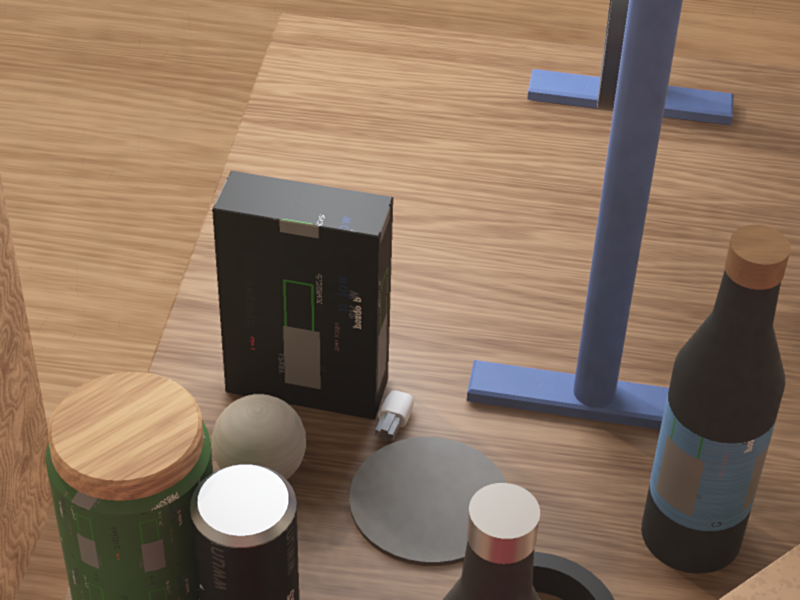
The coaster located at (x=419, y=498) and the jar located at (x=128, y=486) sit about 234 mm from each other.
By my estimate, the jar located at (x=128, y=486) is 793 mm from the camera.
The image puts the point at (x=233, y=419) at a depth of 951 mm.
